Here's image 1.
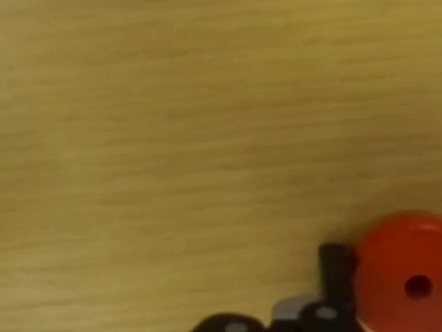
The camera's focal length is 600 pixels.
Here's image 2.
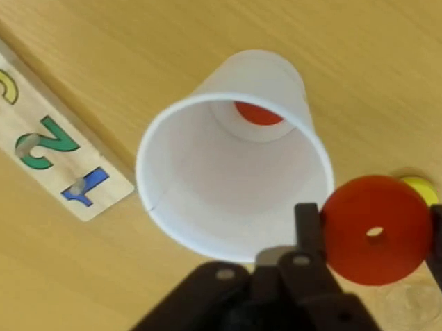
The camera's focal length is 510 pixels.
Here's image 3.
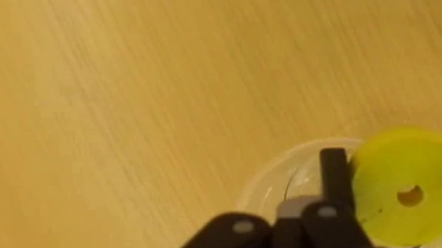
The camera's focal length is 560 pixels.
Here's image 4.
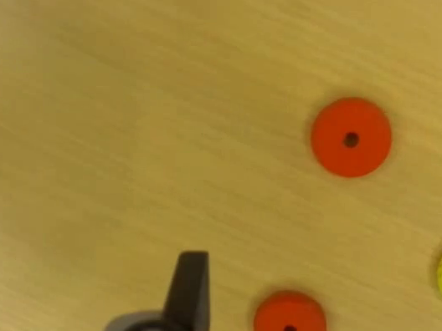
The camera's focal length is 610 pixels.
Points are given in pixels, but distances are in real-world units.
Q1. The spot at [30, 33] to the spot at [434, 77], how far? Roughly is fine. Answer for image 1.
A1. roughly 4 in

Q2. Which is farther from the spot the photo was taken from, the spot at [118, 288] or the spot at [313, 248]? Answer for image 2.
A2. the spot at [118, 288]

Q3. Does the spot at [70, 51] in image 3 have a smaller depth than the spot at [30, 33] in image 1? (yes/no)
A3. no

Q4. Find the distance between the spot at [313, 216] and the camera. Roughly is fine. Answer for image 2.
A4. roughly 6 in

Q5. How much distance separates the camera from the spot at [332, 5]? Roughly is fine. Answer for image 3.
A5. roughly 12 in

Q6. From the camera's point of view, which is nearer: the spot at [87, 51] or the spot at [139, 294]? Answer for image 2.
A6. the spot at [87, 51]

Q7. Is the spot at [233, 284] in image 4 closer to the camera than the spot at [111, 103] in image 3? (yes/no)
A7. yes

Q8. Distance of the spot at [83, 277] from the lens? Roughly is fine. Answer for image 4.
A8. roughly 13 in

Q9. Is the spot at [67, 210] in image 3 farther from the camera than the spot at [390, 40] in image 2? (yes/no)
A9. yes

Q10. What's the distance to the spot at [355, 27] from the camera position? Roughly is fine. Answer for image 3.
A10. roughly 12 in

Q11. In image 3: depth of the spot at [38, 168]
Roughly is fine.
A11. roughly 16 in

